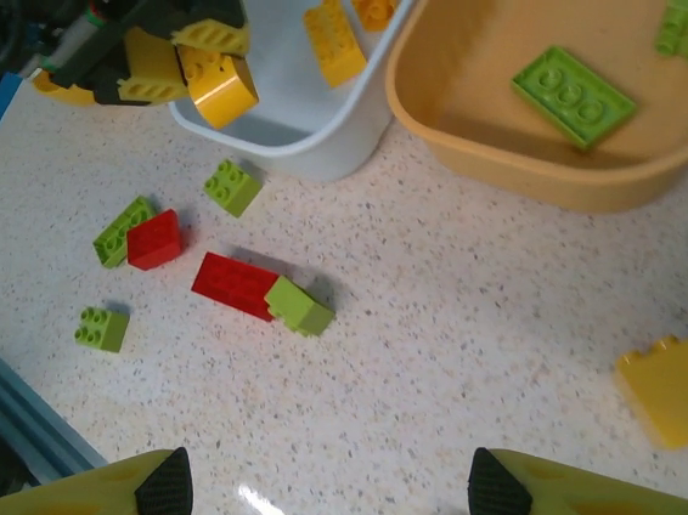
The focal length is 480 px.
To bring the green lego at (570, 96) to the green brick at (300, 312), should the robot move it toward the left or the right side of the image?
Left
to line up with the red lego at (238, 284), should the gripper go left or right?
Left
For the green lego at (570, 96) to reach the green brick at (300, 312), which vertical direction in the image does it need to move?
Down
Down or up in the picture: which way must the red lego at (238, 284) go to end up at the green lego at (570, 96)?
Up
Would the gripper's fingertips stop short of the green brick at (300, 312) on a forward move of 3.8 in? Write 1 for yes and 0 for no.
1
